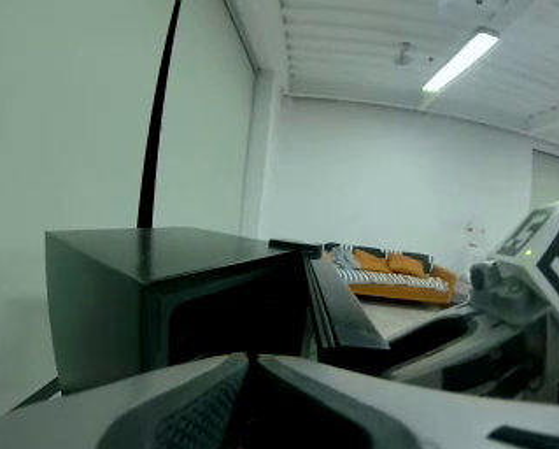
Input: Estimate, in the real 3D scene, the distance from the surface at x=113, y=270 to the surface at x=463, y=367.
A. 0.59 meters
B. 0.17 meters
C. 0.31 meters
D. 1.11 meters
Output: C
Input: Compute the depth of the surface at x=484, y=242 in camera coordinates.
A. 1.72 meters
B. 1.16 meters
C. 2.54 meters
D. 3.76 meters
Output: D
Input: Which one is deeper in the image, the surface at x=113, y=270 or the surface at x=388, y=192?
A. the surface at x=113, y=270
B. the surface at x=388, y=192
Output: B
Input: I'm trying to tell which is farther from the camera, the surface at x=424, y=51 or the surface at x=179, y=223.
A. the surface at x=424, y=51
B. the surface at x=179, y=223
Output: A
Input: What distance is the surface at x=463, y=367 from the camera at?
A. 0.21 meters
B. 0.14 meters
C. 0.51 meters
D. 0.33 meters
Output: B
